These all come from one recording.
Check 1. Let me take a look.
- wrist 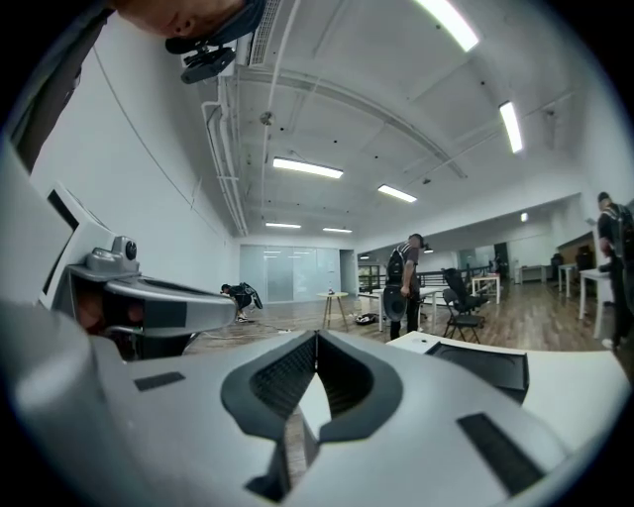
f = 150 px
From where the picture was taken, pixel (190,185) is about 174 cm away.
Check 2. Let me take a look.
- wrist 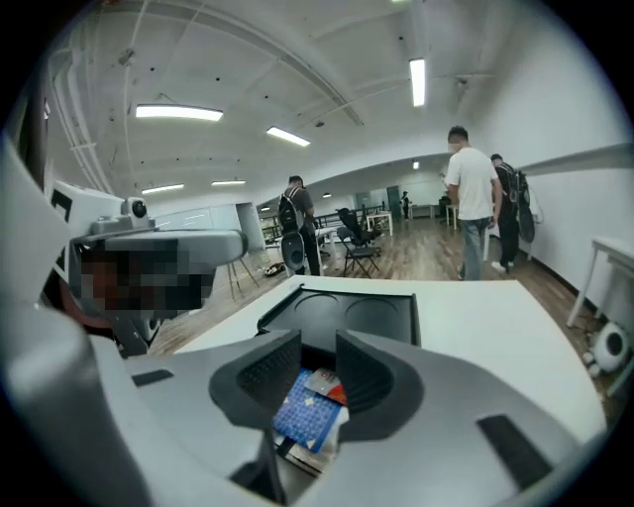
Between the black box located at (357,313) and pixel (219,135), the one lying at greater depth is pixel (219,135).
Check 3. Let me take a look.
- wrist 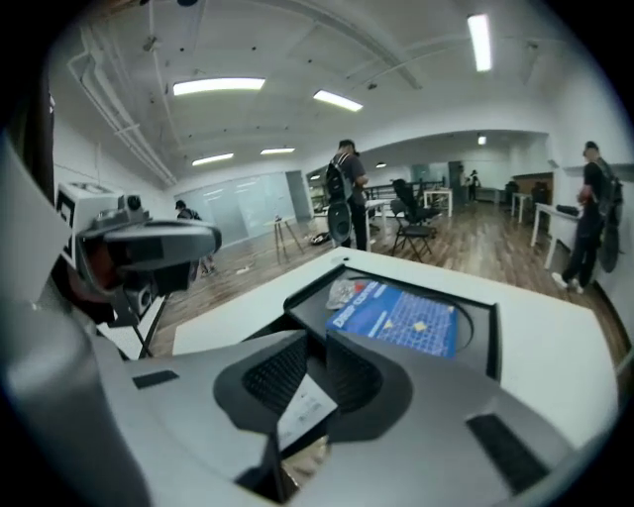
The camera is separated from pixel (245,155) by 449 cm.
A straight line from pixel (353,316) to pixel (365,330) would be 2 cm long.
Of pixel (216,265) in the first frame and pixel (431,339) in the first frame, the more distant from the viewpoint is pixel (216,265) in the first frame.
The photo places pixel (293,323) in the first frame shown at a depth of 308 cm.
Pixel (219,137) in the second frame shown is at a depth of 275 cm.
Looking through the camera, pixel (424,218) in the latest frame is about 218 cm away.
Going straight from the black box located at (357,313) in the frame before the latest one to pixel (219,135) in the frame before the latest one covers 466 cm.
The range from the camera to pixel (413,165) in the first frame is 293 cm.
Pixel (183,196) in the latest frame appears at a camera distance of 367 cm.
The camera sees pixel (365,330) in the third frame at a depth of 14 cm.
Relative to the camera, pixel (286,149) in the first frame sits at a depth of 266 cm.
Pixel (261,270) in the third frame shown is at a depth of 243 cm.
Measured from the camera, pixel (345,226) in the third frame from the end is 620 cm away.
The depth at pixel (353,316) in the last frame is 15 cm.
